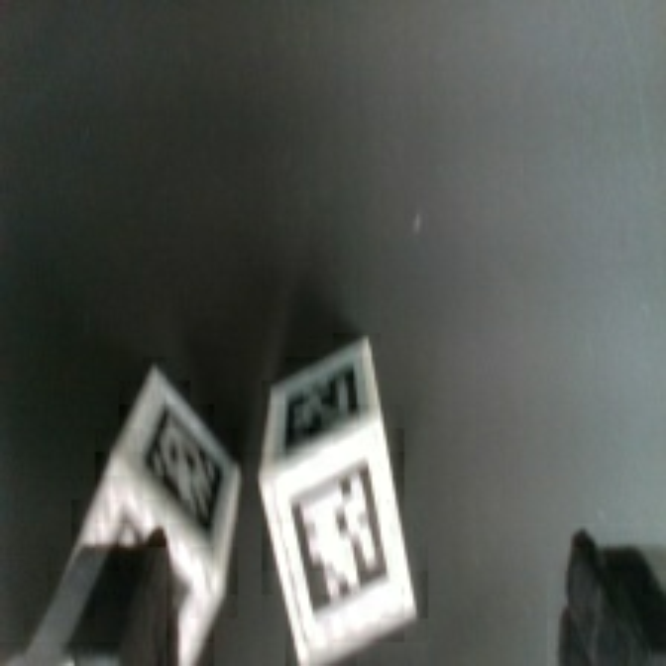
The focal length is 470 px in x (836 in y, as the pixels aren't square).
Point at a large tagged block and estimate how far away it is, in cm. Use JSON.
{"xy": [325, 480], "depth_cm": 11.4}
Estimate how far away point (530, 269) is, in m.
0.138
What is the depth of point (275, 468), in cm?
11.4
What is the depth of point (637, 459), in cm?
15.0
